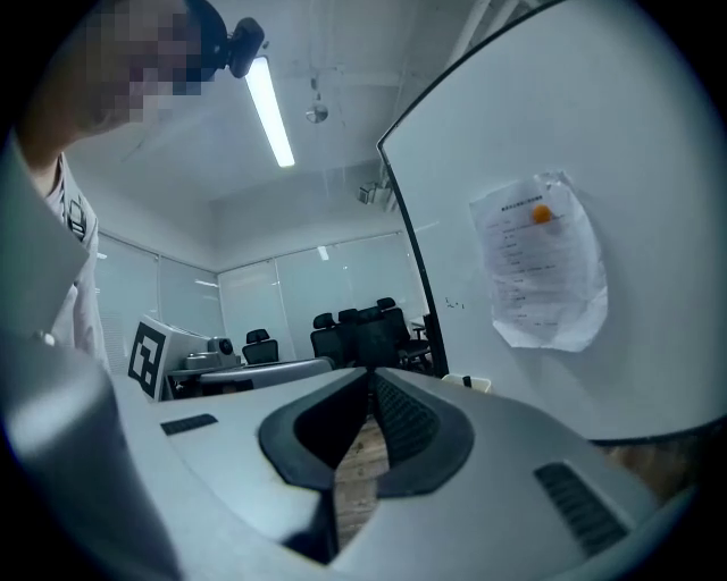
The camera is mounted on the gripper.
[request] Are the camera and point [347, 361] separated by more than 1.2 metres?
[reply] yep
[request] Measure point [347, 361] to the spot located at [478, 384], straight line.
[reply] The distance of point [347, 361] from the spot located at [478, 384] is about 1.83 metres.
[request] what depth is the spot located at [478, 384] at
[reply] The image puts the spot located at [478, 384] at a depth of 0.31 metres.
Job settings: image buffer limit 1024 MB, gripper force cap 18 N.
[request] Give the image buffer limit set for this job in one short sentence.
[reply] The image buffer limit is 1024 MB.
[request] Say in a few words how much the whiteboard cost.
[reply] Can't tell from the photo
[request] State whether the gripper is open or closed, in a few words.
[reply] Partly open, tips together
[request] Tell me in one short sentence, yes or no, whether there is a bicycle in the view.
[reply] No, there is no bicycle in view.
